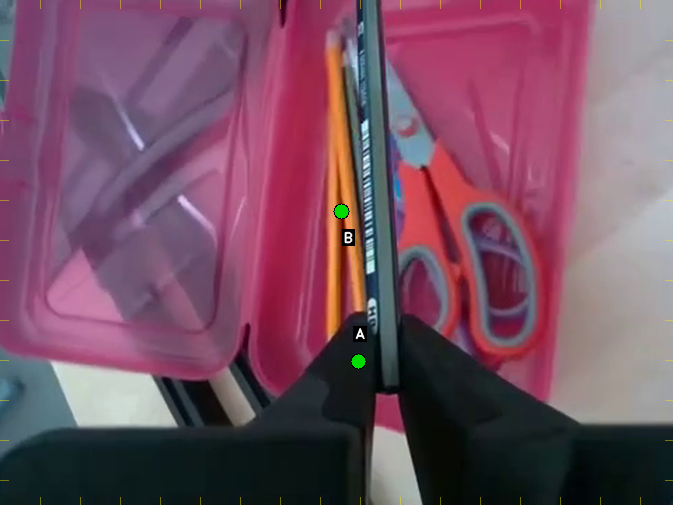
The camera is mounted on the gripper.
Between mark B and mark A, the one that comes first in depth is mark A.
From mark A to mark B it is 6.7 inches.
